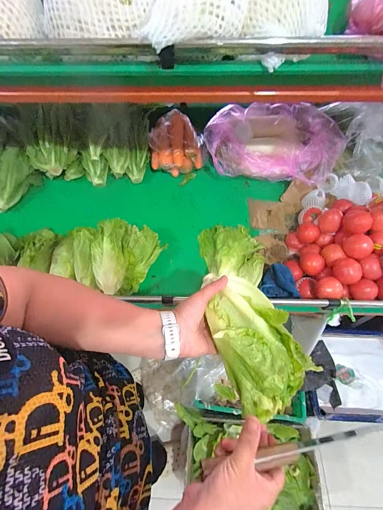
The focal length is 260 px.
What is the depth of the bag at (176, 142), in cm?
97.4
